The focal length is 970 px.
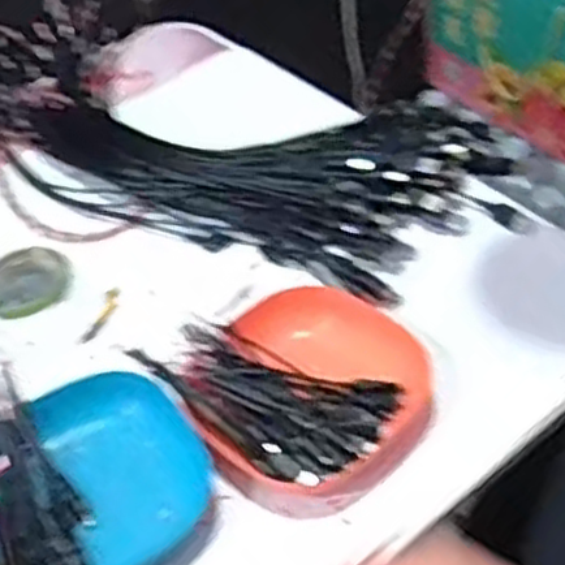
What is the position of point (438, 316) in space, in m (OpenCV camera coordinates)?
(0.107, 0.023, 0.665)

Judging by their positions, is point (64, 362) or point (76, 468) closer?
point (76, 468)

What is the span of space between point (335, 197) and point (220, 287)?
11.2 cm

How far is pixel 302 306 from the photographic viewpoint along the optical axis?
642 mm

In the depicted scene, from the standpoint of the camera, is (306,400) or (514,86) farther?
(514,86)

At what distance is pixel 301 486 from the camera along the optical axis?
55.3cm

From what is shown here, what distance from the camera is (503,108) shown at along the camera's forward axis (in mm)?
1233

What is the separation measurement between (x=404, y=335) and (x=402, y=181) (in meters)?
0.147

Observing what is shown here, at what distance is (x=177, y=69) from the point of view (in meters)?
0.939

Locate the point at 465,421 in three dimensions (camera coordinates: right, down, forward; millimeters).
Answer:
(112, 85, 597)

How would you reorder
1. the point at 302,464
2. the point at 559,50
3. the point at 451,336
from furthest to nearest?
1. the point at 559,50
2. the point at 451,336
3. the point at 302,464

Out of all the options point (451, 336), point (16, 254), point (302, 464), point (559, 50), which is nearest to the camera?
point (302, 464)

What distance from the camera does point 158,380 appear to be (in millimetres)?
606

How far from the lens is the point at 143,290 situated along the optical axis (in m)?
0.711

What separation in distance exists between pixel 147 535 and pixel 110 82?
47.9 cm

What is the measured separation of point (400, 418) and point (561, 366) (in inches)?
4.60

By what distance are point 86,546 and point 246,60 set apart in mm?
515

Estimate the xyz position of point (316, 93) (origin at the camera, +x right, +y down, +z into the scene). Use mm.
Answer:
(31, -172, 872)

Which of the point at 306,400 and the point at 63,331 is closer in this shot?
the point at 306,400

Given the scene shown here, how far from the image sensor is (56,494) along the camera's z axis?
1.909 feet

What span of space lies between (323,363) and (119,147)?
308mm

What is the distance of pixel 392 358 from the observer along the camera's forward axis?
618mm

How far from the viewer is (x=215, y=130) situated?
0.899 m
